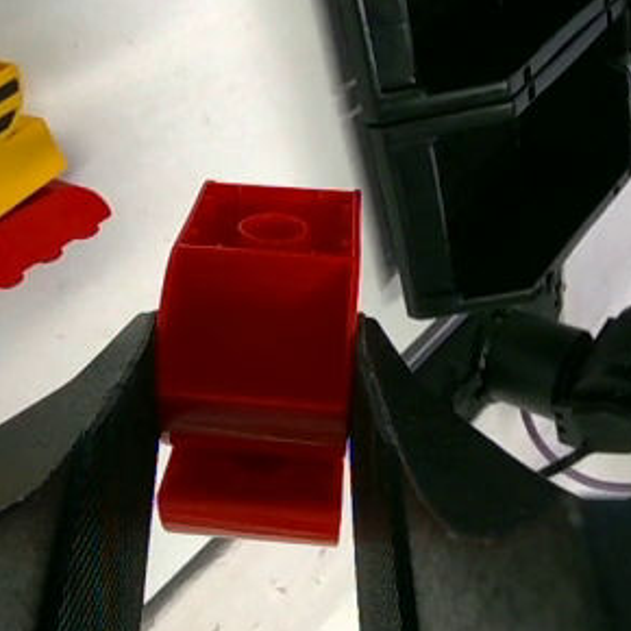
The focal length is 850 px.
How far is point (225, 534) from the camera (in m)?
0.147
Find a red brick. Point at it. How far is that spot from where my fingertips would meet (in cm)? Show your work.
Where the fingertips would meet: pixel (257, 328), depth ≈ 14.9 cm
Red brick: pixel (255, 299), depth ≈ 13.6 cm
Forward = object depth − fingertip depth = 13.6 − 14.9 = -1.3 cm
Right of the fingertips ≈ 0.0 cm
Down from the fingertips ≈ -0.6 cm
Straight-line distance = √(forward² + right² + down²) = √((-1.3)² + 0.0² + (-0.6)²) = 1.4 cm
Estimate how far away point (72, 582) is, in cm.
8.2
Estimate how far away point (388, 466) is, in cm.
8.8
